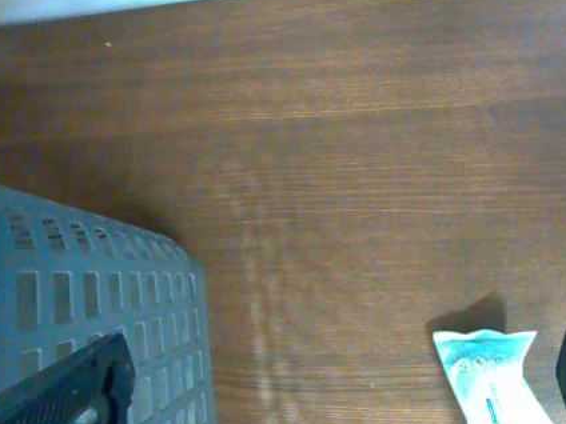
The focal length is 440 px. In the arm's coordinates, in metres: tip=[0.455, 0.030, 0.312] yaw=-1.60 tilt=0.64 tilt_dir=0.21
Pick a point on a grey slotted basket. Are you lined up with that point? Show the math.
Grey slotted basket: at (90, 276)
Where the gripper would land if lowered straight down: (404, 293)
Offset right in the picture ≈ -0.182 m
Offset up in the picture ≈ 0.014 m
Picture right, in the arm's axes = (cos(yaw), sin(yaw)) = (cos(-1.60), sin(-1.60)) = (-0.029, -1.000)
Picture up, in the arm's axes = (-sin(yaw), cos(yaw)) = (1.000, -0.029)
Move = offset right · picture right + offset up · picture up = -0.182 · (-0.029, -1.000) + 0.014 · (1.000, -0.029) = (0.019, 0.182) m
Target = tip + move = (0.455, 0.030) + (0.019, 0.182) = (0.474, 0.212) m
Distance to move = √(0.019² + 0.182²) = 0.183 m
Lined up (within 0.02 m)? 0.183 ≥ 0.02, so no
